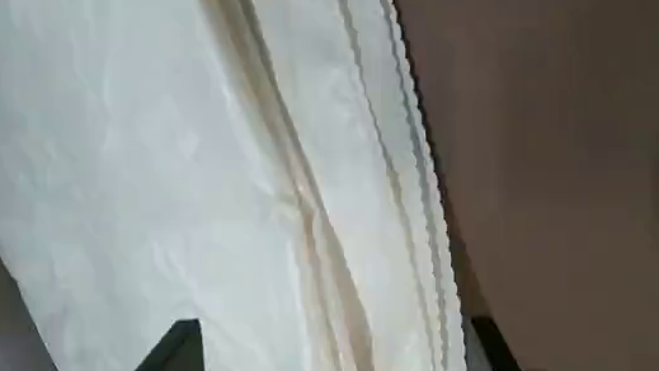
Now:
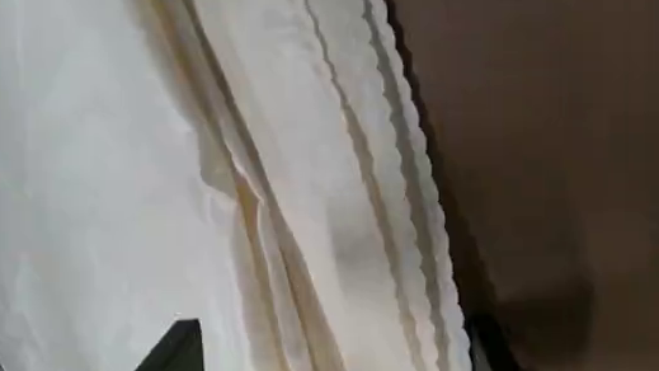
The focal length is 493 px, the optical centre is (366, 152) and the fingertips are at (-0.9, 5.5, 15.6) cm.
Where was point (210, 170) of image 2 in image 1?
[281, 191]
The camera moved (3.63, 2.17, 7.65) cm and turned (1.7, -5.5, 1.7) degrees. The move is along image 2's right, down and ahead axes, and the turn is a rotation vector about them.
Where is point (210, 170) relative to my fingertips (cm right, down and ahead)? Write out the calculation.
Same point in image 1: (281, 191)
Lens distortion: small
Without the rotation = (281, 191) rotated by (-1.7, 5.5, -1.7) degrees = (330, 207)
Shift in x = 330 - 210 = 120 px
Pixels from centre = 330 - 366 = -36 px
Depth = (focal length * move right - pixels from centre * move ahead) / shift = (493 * 3.63 - (-36) * 7.65) / 120 = (1789.59 - (-275.4)) / 120 = 2064.99 / 120 = 17.2 cm
Right of the camera = (x - centre x) * depth / focal length = (210 - 366) * 17.2 / 493 = -5.4 cm
Down from the camera = (y - centre y) * depth / focal length = (170 - 152) * 17.2 / 493 = 0.6 cm
Offset = (right, down, depth) - fingertips = (-5.4, 0.6, 17.2) - (-0.9, 5.5, 15.6) = (-4.5, -4.9, 1.6) cm
Would the fingertips close on that exact spot? no
